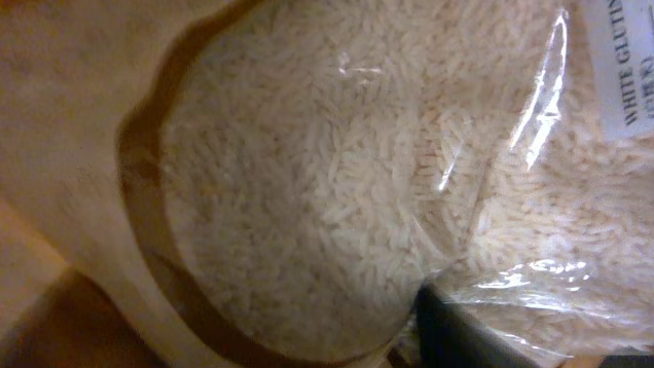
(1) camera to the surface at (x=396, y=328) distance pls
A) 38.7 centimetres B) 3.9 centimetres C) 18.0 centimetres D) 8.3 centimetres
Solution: D) 8.3 centimetres
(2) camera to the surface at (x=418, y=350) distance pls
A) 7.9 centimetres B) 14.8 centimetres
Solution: A) 7.9 centimetres
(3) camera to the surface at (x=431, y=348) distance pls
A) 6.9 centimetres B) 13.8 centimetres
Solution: A) 6.9 centimetres
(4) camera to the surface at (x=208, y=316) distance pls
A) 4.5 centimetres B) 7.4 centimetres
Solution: B) 7.4 centimetres
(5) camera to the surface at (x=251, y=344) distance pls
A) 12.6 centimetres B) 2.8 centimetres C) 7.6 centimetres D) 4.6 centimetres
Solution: C) 7.6 centimetres
